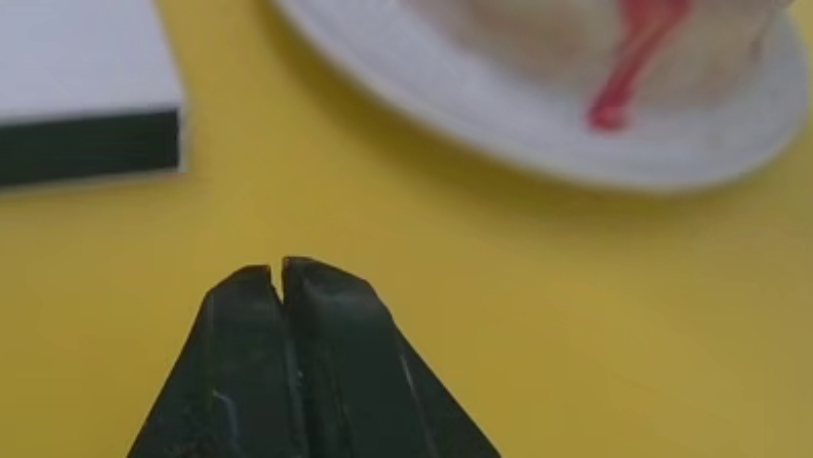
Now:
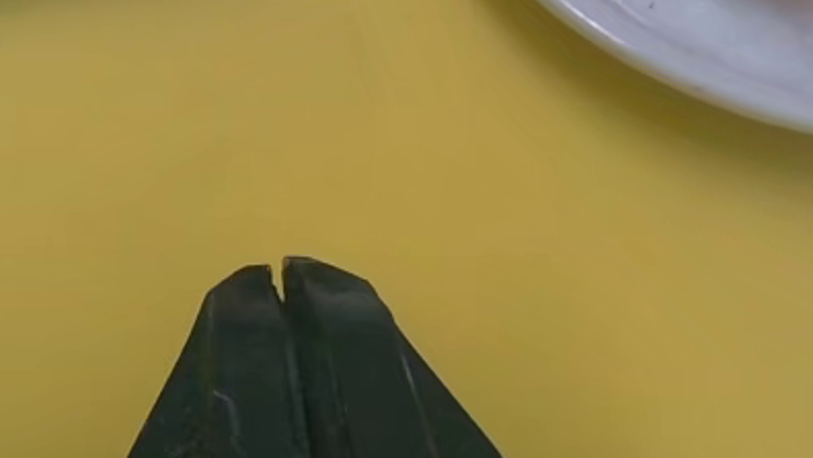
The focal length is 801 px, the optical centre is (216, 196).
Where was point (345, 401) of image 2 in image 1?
on the gripper
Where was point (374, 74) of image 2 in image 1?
[208, 145]
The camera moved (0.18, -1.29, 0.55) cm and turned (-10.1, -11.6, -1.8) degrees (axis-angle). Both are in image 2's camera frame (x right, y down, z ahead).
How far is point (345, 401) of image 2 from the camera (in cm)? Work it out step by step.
In image 1: it moves with the camera, so can't triangulate
Depth: about 6.7 cm
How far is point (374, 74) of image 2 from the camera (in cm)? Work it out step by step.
In image 1: (208, 145)
Lens distortion: small
With the camera's turn undone = (208, 145) rotated by (10.1, 11.6, 1.8) degrees = (379, 0)
Parallax in y = 0 - 74 = -74 px
Pixels from centre = 0 - 196 = -196 px
Depth = (focal length * move down - pixels from centre * move ahead) / parallax = (801 * (-1.29) - (-196) * 0.55) / (-74) = (-1033.29 - (-107.8)) / (-74) = -925.49 / (-74) = 12.5 cm
